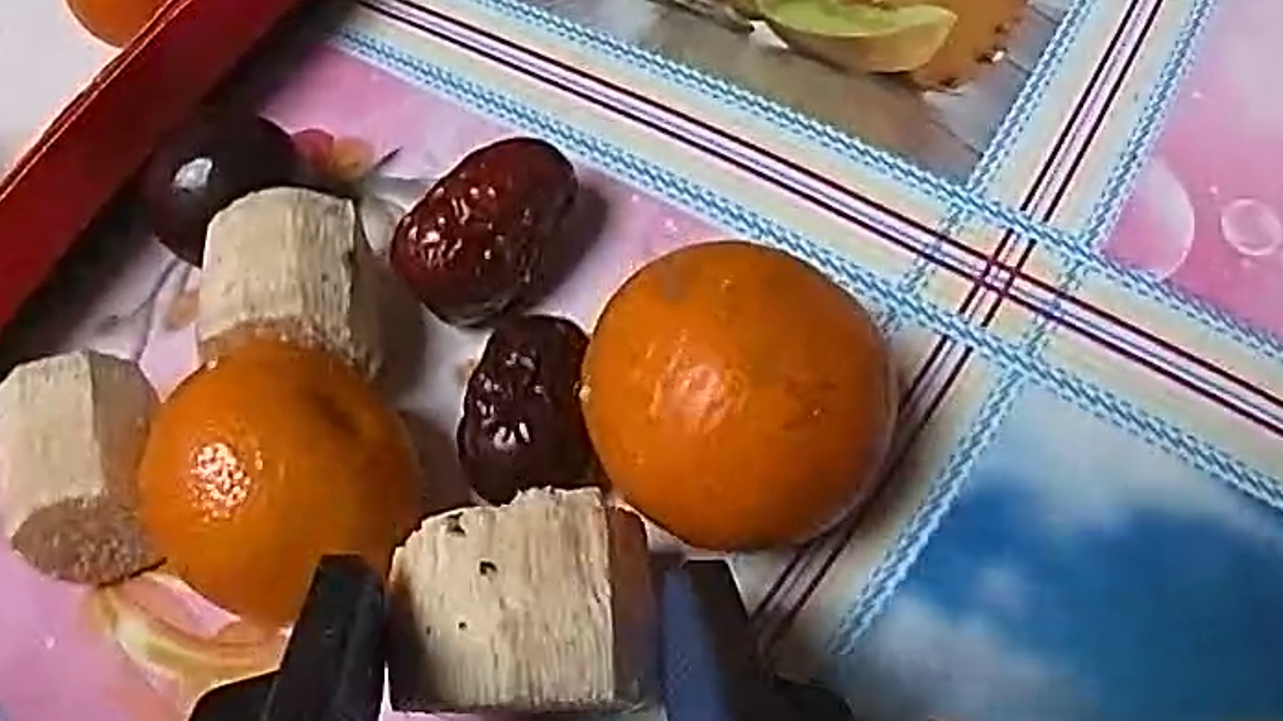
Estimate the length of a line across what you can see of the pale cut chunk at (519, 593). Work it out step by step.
True span: about 2.4 cm
Edges: (516, 496), (524, 715)
Apparent span = sqrt((524 - 516)^2 + (715 - 496)^2) = 219 px
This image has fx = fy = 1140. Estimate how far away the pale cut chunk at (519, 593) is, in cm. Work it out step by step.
Distance = focal length * true span / apparent span = 1140 * 2.4 / 219 = 12.5 cm
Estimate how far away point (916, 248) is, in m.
0.156
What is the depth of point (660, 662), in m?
0.124
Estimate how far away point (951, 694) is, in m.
0.123
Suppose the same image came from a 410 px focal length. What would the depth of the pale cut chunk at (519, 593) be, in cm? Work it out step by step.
Distance = focal length * true span / apparent span = 410 * 2.4 / 219 = 4.5 cm
